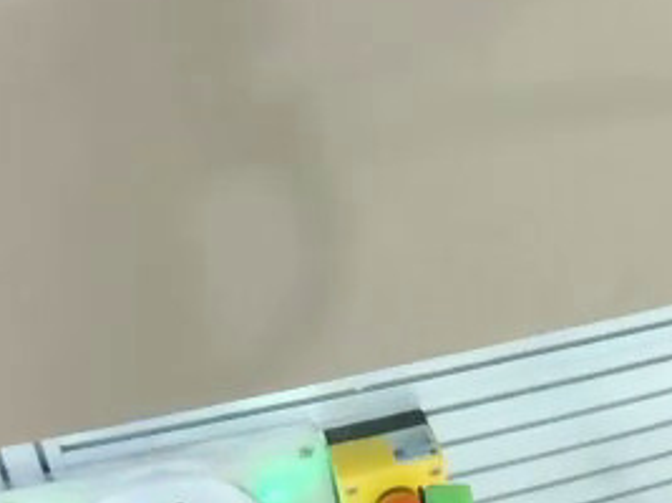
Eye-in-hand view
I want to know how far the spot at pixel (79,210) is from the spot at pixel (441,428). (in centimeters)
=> About 34.5 cm.
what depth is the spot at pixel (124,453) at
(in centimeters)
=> About 60.7 cm.
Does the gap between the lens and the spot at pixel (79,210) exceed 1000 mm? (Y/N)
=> N.
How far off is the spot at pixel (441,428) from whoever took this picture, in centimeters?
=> About 64.7 cm.
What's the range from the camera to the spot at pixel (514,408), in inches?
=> About 25.7 in.
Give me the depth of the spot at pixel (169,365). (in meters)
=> About 0.437 m.
